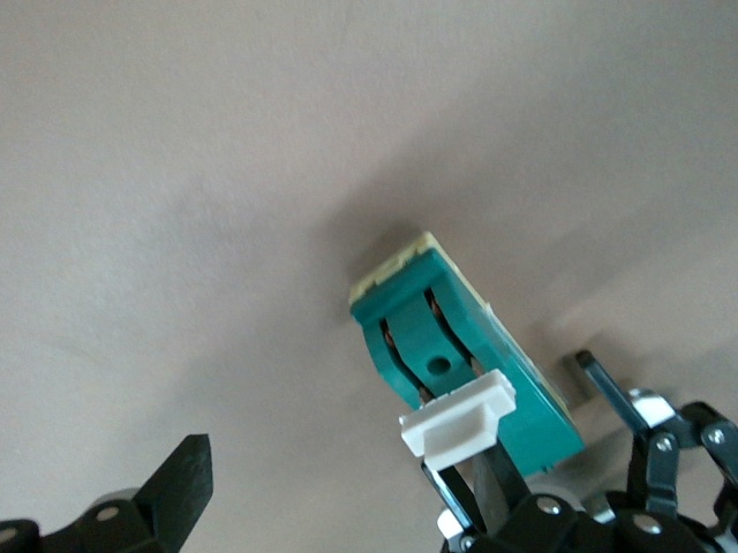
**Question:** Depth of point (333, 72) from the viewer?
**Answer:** 16.8 centimetres

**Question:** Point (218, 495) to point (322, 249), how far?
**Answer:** 16.7 centimetres

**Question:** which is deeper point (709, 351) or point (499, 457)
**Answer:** Point (709, 351)

